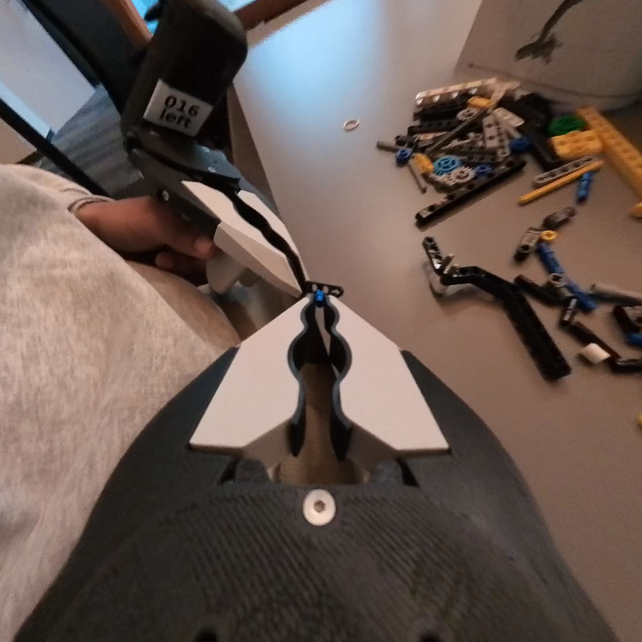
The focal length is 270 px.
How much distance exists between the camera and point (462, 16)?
32.9 centimetres

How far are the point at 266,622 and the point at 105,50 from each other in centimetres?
122.5

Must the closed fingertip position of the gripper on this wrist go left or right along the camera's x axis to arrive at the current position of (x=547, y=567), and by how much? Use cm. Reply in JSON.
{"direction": "right", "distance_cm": 3.8}

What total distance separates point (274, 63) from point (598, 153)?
46.5cm

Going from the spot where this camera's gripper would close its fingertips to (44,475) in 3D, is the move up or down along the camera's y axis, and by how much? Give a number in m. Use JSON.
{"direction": "down", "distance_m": 0.078}

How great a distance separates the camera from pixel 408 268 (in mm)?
191

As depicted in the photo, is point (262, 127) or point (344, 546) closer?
point (344, 546)

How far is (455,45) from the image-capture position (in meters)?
0.303

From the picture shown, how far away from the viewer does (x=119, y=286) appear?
16.7 cm

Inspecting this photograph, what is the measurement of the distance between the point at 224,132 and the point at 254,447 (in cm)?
92.1

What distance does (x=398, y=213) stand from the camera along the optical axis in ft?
0.710

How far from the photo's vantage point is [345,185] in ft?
0.821

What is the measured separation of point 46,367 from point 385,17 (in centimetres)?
57.7

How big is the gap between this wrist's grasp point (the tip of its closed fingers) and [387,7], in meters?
0.531

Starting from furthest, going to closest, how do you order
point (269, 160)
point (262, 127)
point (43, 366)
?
point (262, 127), point (269, 160), point (43, 366)

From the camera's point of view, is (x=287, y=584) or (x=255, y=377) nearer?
(x=287, y=584)

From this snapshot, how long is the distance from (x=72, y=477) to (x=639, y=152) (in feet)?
1.207

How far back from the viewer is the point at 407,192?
0.224 meters

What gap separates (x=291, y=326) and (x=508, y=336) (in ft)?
0.414

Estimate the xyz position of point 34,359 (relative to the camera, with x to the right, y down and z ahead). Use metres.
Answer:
(-0.137, 0.019, 0.129)

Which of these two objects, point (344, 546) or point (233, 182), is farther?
point (233, 182)

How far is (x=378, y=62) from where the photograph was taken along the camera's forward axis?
336mm

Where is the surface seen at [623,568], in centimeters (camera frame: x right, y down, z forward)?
(11.5, 9.4, 10.2)

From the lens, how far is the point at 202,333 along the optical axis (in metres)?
0.186

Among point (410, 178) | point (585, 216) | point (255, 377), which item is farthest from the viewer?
point (410, 178)

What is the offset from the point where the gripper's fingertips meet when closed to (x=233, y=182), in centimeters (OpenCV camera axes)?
(-6.8, -9.4, 5.8)

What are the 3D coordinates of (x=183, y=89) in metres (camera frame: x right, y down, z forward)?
(-0.091, -0.153, 0.179)
